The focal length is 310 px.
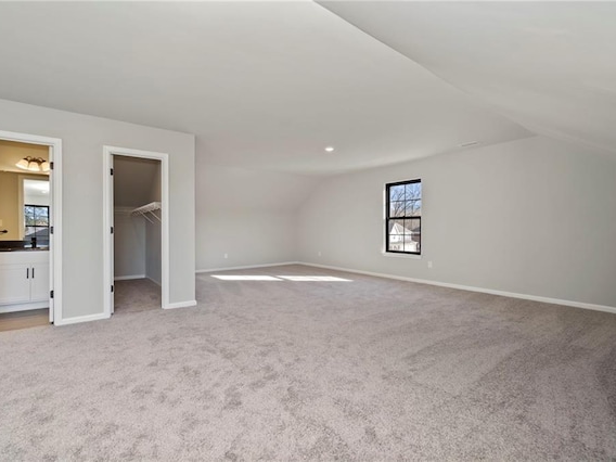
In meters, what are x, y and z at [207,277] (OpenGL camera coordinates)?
(-2.18, -1.00, -6.70)

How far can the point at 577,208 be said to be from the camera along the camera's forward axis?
4.19 meters

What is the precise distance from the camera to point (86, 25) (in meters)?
1.93

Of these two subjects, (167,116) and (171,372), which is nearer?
(171,372)

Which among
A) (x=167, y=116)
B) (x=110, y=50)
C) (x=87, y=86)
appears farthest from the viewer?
(x=167, y=116)

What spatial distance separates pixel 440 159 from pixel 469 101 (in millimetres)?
2626

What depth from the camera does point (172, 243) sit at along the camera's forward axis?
4104 millimetres

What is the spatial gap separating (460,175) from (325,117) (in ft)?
9.86

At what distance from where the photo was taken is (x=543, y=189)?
176 inches

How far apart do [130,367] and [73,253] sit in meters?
1.88

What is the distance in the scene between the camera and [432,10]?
50.6 inches

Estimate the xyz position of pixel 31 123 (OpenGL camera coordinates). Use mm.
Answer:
(-2932, 1145, -3271)

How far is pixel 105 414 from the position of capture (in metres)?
1.77

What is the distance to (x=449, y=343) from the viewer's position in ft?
9.43

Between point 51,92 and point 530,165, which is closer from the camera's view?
point 51,92

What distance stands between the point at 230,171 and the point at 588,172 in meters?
5.99

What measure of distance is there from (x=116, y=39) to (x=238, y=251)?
6.31 metres

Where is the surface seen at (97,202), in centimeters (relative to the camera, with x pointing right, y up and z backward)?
(-248, 34, -363)

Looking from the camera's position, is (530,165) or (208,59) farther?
(530,165)

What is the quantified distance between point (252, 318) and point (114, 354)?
4.72 ft

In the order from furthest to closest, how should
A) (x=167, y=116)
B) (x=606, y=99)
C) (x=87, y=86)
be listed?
(x=167, y=116) → (x=87, y=86) → (x=606, y=99)

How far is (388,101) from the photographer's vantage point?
10.4 ft

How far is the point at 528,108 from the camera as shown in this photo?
2453 millimetres
